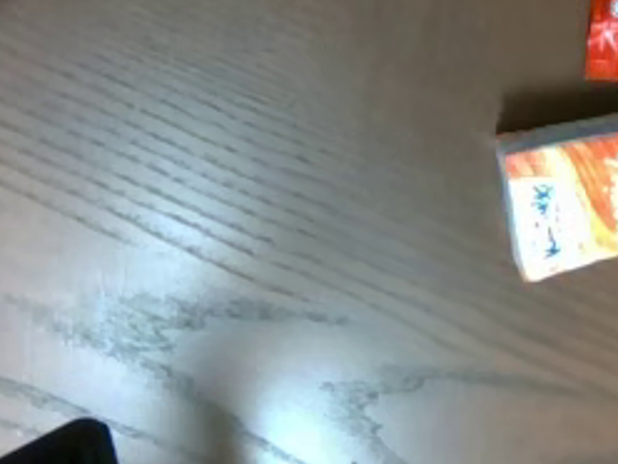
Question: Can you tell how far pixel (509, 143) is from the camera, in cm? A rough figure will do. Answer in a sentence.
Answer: Seen from the camera, pixel (509, 143) lies at a depth of 29 cm.

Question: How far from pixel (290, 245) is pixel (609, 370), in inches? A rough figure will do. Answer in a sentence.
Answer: Pixel (609, 370) and pixel (290, 245) are 6 in apart.

